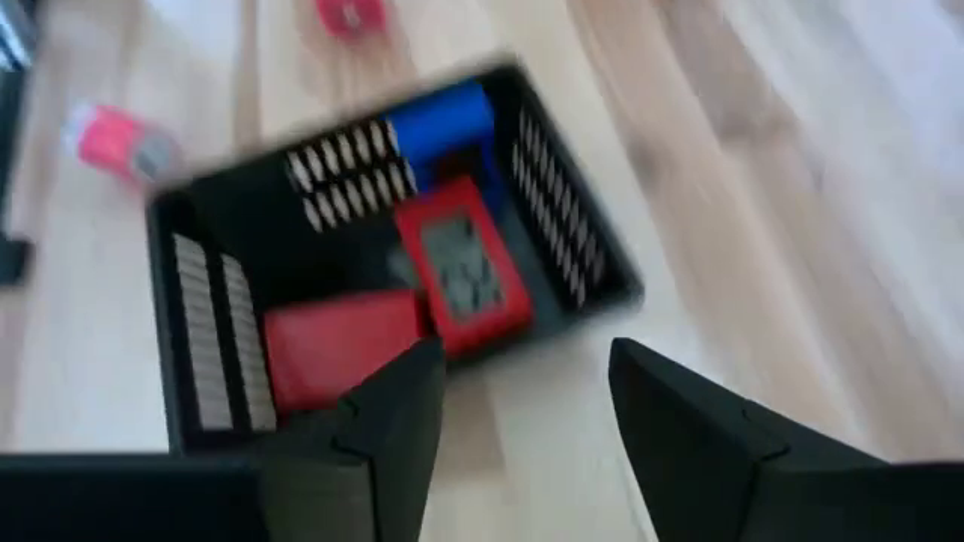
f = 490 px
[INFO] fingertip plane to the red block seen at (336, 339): 2.7 inches
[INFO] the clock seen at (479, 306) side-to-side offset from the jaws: left: 0.4 inches
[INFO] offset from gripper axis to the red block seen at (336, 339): left: 2.6 inches / down: 1.3 inches
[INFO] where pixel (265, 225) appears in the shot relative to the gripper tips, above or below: above
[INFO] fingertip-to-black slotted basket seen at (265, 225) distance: 5.7 inches
